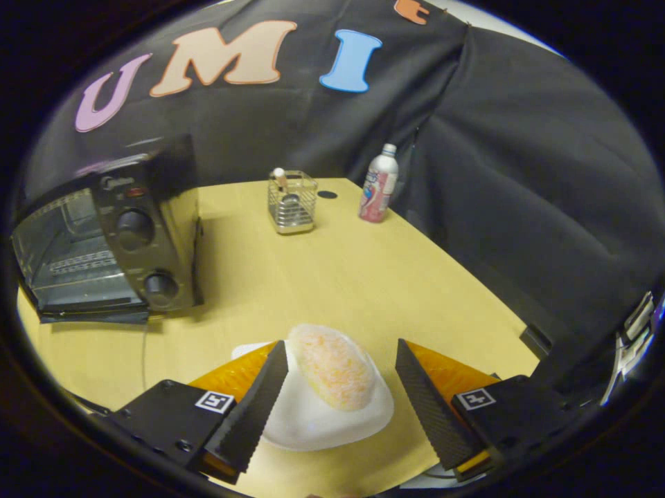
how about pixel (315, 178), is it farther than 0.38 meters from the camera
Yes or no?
yes

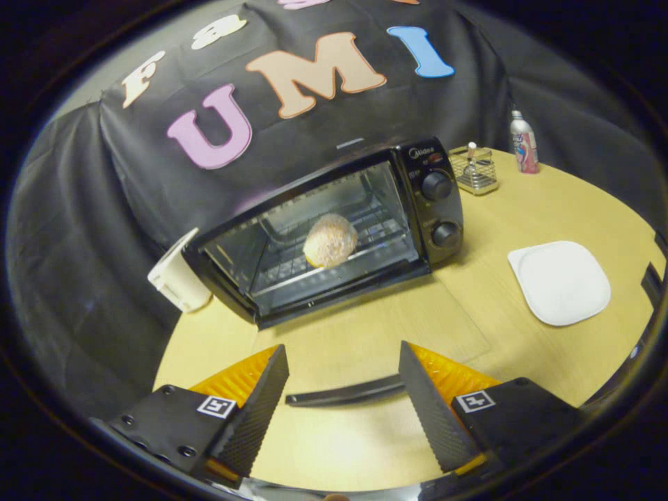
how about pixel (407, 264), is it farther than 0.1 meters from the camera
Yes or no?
yes

